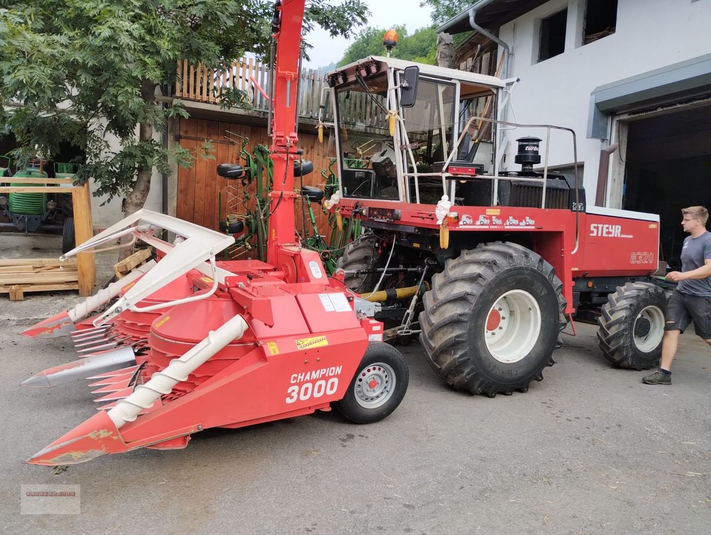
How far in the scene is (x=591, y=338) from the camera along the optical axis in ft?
23.1

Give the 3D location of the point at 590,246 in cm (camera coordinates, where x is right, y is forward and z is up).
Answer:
(240, 548, 22)

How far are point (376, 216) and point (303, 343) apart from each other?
6.34 ft

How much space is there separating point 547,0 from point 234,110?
20.3 feet

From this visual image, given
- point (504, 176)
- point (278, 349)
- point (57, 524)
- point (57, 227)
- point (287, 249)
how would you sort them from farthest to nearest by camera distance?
point (57, 227), point (504, 176), point (287, 249), point (278, 349), point (57, 524)

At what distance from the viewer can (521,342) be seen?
4.69 m

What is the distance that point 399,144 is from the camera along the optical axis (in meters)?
4.63

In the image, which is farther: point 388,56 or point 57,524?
point 388,56

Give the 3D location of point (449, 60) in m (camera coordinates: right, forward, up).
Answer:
(2.02, 11.52, 4.46)

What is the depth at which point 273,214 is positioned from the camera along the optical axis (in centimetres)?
441

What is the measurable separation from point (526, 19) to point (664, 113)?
3.88m

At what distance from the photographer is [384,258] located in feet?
19.1

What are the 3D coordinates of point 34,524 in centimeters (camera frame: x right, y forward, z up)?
(-151, 252, -121)

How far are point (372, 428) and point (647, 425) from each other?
214 centimetres

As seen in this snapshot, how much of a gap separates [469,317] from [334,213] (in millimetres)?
2117

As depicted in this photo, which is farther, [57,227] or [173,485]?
[57,227]

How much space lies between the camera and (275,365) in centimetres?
311

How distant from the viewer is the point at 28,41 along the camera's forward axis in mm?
5219

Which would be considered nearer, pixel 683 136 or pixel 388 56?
pixel 388 56

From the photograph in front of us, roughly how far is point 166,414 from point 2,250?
24.2 feet

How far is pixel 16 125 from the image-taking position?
259 inches

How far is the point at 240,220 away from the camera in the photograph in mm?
8125

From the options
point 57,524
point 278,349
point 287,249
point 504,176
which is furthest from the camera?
point 504,176
